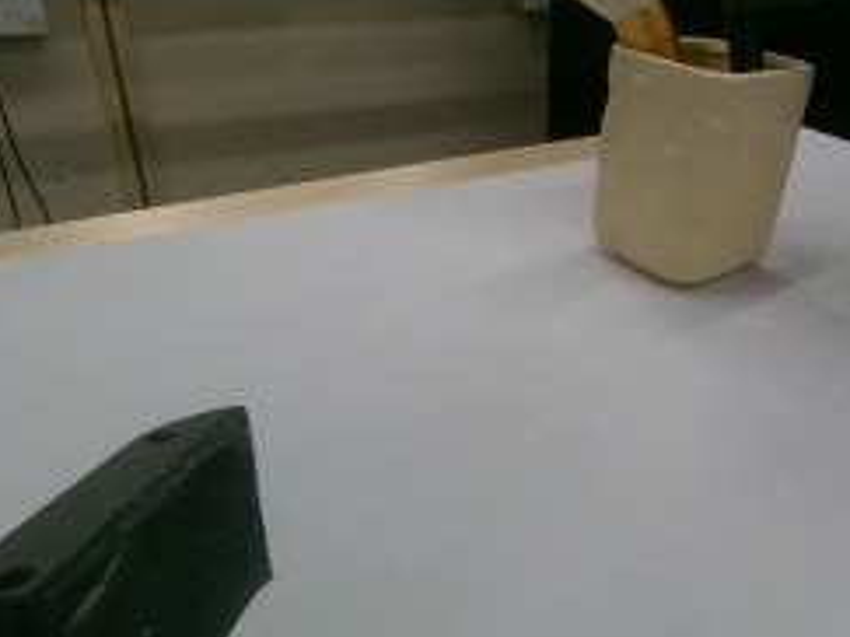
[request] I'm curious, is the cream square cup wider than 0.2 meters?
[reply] Nope
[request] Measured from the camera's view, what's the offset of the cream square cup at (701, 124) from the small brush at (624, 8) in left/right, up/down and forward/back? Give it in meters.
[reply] right: 0.035; down: 0.055; back: 0.003
